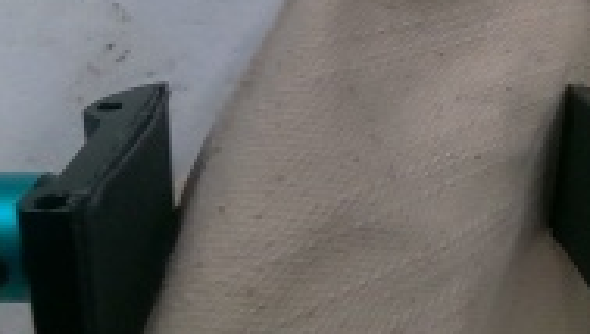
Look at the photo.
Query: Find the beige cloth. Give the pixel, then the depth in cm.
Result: (419, 198), 8.3 centimetres
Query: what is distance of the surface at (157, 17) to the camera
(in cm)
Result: about 12.0 centimetres
